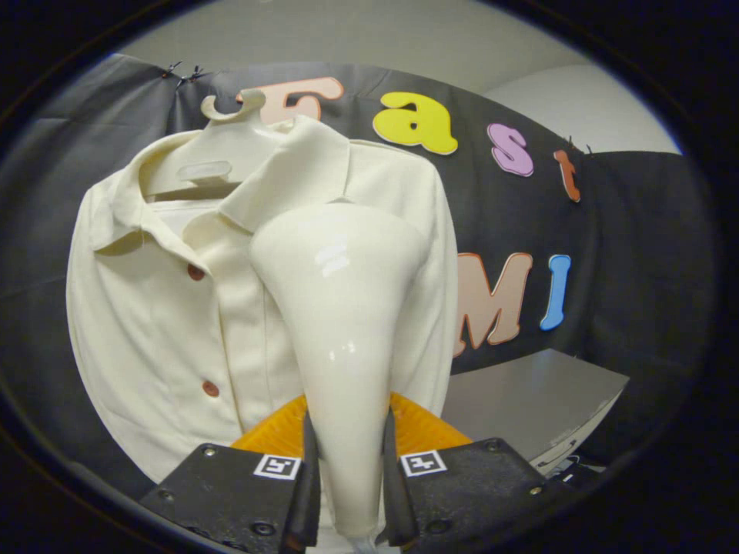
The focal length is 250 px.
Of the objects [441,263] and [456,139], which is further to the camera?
[456,139]

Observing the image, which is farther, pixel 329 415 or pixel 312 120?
pixel 312 120

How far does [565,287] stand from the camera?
72.0 cm

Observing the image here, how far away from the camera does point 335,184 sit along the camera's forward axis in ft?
0.56

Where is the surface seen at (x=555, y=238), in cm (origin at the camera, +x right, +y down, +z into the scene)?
(63.6, -15.6, 67.9)

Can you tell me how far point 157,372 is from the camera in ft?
0.44

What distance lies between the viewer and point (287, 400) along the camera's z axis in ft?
0.51

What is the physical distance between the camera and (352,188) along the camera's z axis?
175 millimetres

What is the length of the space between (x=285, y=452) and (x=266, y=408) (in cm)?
10.1

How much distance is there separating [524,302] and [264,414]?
0.76 metres

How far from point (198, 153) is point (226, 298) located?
15.2cm

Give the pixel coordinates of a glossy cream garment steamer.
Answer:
[339,308]

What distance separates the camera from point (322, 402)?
9.5cm

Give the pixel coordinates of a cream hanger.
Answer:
(216, 154)

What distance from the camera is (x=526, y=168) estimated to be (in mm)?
626

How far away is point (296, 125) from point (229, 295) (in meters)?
0.16

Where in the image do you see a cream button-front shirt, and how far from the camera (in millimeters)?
[162,308], 137 millimeters

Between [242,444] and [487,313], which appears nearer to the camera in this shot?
[242,444]

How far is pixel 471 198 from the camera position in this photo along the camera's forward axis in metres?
0.58

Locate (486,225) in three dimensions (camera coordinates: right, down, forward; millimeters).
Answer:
(304, -154, 596)
